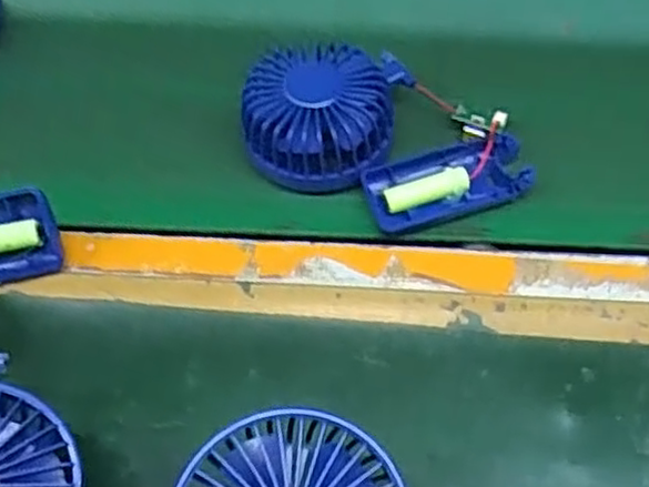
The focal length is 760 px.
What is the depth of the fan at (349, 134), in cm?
42.9
